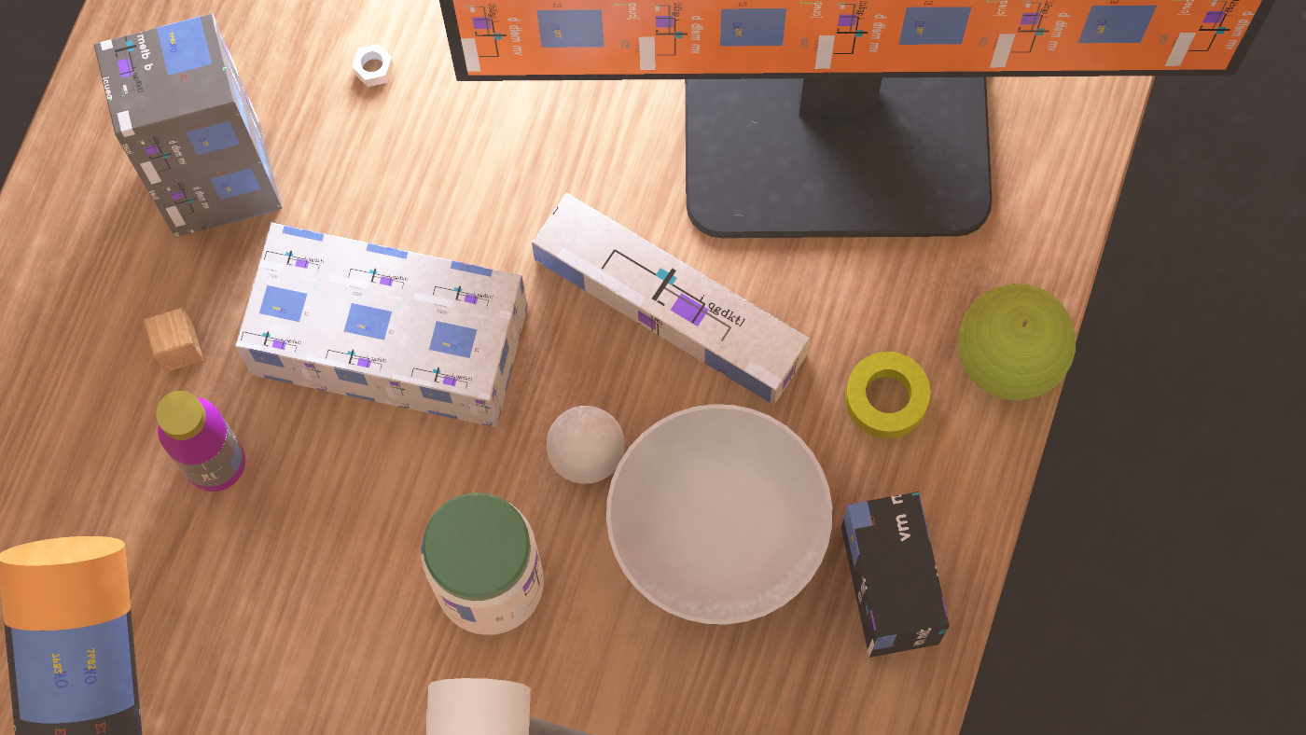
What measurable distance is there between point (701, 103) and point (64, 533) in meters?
0.546

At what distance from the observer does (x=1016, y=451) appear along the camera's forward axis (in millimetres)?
1669

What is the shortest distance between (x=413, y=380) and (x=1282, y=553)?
1.221 metres

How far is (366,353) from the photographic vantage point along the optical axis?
1624 mm

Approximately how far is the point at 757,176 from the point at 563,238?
0.499ft

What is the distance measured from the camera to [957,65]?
1.626m

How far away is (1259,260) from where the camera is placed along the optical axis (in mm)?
2597

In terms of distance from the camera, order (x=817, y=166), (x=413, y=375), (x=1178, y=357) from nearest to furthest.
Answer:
(x=413, y=375) < (x=817, y=166) < (x=1178, y=357)

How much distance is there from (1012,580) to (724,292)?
934 mm

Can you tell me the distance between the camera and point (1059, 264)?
1.710 metres

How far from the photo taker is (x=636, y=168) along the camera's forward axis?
1.735m

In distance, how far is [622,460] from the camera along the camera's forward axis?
1624 millimetres

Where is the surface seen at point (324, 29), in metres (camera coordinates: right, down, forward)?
(-0.244, -0.251, 1.770)

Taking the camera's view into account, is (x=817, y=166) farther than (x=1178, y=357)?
No

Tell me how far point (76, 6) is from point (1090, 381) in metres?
1.208

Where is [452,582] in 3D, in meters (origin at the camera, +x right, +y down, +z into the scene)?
(-0.128, 0.137, 1.524)

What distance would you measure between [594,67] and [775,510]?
32.9 cm

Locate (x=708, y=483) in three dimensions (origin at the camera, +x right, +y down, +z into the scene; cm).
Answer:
(3.9, 8.1, 166.1)

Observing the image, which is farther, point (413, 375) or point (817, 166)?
point (817, 166)

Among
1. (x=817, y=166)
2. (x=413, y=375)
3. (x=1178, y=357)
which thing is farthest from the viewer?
(x=1178, y=357)

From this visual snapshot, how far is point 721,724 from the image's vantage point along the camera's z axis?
5.301 feet

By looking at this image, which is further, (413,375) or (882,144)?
(882,144)

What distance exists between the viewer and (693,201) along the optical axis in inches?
67.56
